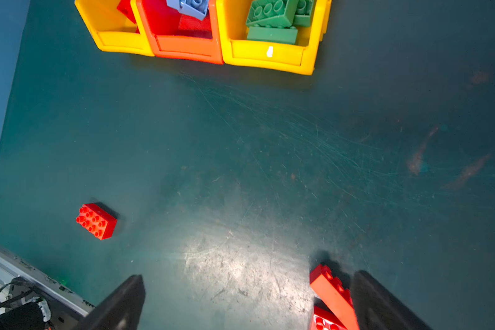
Find the gripper displacement, left-right and up-down in the camera view, that aligns it with the yellow bin at pixel 289,58.
Answer: 0.07 metres to the right; 0.08 metres up
What forward advance puts the fingertips level with the red lego at pixel 93,218?
Answer: 0.22 metres
Would the hand remain short of the yellow bin at pixel 289,58 following a 0.37 metres forward move along its axis? (yes/no)
Answer: no
Estimate the left/right move needed to align the gripper with the red lego at pixel 93,218.
Answer: 0.24 metres to the left
